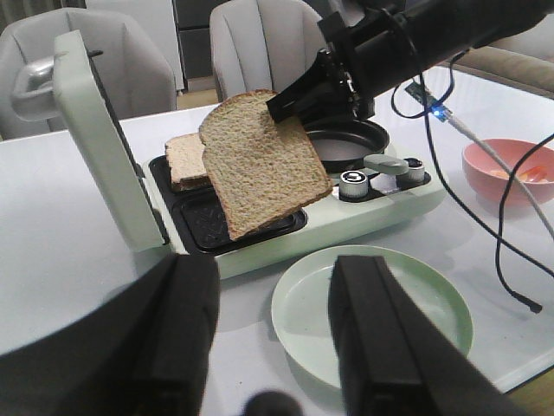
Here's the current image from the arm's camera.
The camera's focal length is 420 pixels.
When you look at this picture and think about how far things are from the camera, which would you say is nearer, the surface at (532, 258) or the surface at (111, 159)?
Answer:
It looks like the surface at (111, 159) is nearer.
need distance the surface at (111, 159) to the surface at (436, 72)
Answer:
They're about 991 millimetres apart.
Determine whether the surface at (520, 217) or the surface at (348, 89) is closer to the camera.
Answer:
Looks like the surface at (348, 89).
The surface at (413, 376) is how far from the camera?
Answer:
It's about 71 millimetres away.
How far off is the surface at (389, 320) from whoever took this picture?
Answer:
Roughly 86 millimetres.
Estimate depth: the surface at (436, 72).
Answer:
It's 1107 millimetres away.
